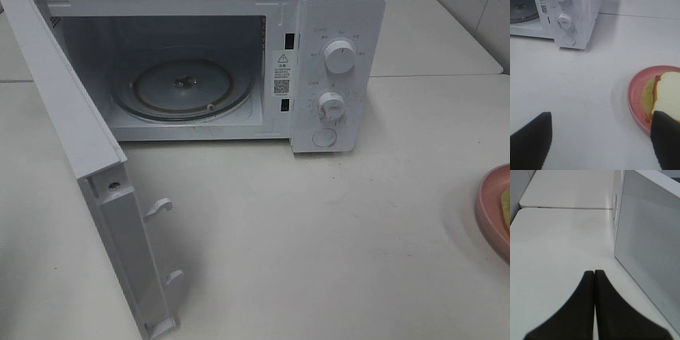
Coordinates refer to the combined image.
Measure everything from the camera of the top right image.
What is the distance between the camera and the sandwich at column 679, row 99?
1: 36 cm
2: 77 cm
1
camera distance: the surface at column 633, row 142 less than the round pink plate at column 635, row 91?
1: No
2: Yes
2
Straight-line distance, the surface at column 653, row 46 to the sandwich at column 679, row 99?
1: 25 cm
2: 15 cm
1
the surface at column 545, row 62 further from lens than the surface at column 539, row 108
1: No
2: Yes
2
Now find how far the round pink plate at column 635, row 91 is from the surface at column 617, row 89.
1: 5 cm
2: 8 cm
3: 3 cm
1
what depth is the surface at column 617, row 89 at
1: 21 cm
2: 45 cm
2
